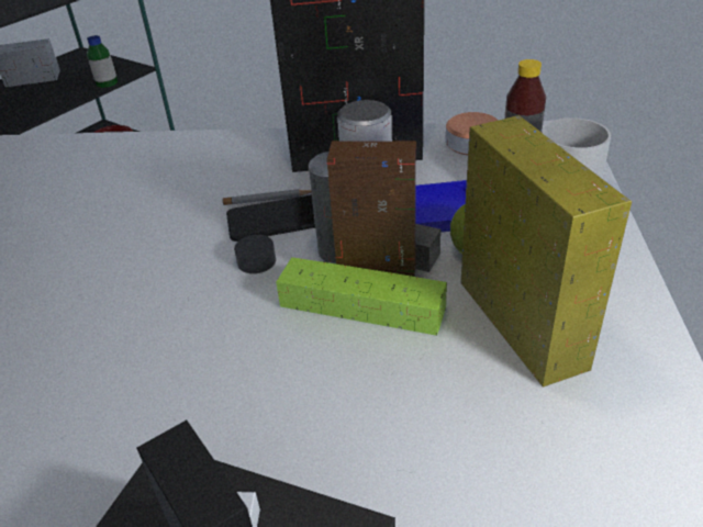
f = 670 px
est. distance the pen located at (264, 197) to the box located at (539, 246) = 46.6 cm.
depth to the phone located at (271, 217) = 91.0 cm.
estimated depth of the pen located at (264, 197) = 95.2 cm.
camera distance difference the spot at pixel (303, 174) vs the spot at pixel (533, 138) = 37.3 cm.
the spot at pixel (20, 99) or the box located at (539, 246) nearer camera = The box located at (539, 246).
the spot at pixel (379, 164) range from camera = 68.5 cm.
